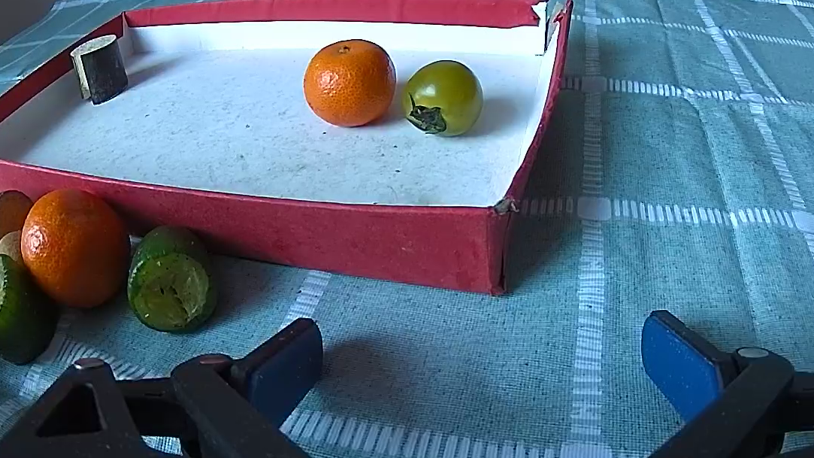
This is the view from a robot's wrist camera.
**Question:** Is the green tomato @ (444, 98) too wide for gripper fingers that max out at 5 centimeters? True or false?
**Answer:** false

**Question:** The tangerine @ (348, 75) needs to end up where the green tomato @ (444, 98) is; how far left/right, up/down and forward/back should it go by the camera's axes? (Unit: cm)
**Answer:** right by 4.3 centimeters / down by 1.2 centimeters / back by 0.8 centimeters

